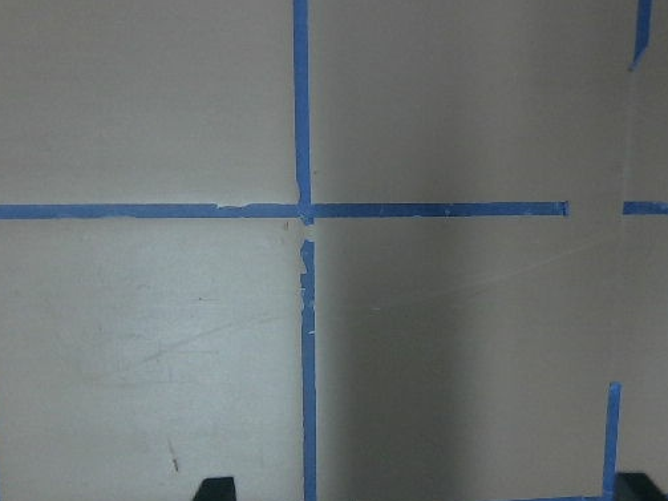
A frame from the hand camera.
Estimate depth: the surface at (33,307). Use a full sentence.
The surface at (33,307) appears at a camera distance of 18.0 inches.
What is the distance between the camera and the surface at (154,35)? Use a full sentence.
Seen from the camera, the surface at (154,35) lies at a depth of 17.0 inches.
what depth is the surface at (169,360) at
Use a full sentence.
The surface at (169,360) appears at a camera distance of 18.3 inches.
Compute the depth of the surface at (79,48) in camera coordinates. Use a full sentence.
In camera coordinates, the surface at (79,48) has a depth of 17.0 inches.
